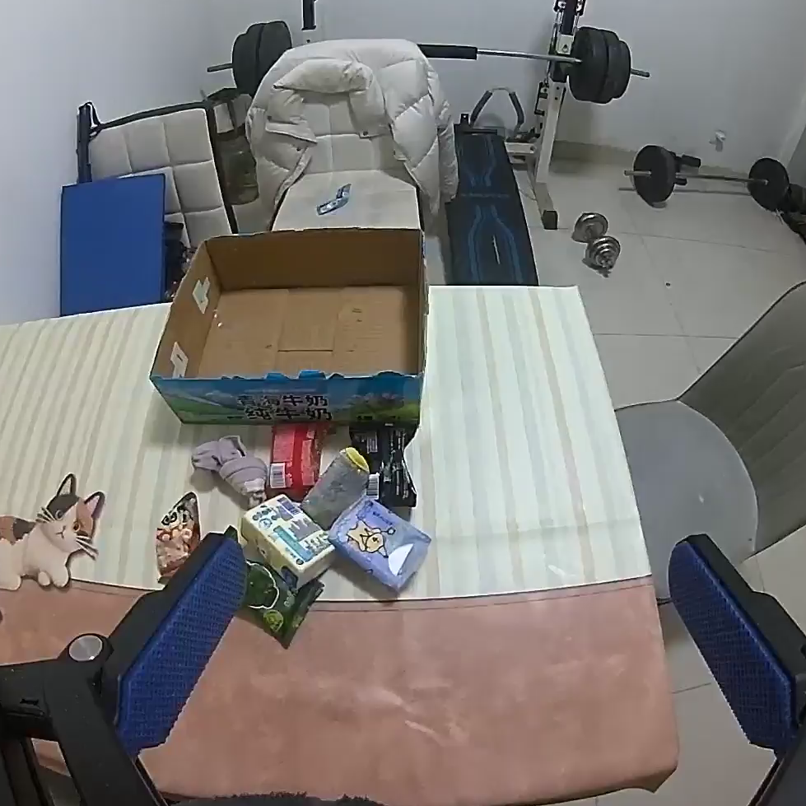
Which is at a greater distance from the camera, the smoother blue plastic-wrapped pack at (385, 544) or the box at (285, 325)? box
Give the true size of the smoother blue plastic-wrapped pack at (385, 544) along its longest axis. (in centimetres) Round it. 10
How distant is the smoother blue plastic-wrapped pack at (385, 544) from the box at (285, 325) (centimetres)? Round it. 34
